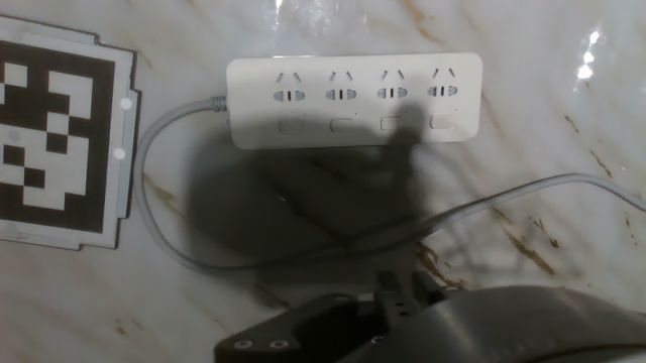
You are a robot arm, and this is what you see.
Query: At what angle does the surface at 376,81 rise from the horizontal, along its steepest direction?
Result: 1°
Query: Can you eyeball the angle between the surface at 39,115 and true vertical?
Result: 89°
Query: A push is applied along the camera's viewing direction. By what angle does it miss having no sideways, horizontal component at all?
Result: 16°
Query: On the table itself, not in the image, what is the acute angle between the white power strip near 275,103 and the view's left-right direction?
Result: 1°
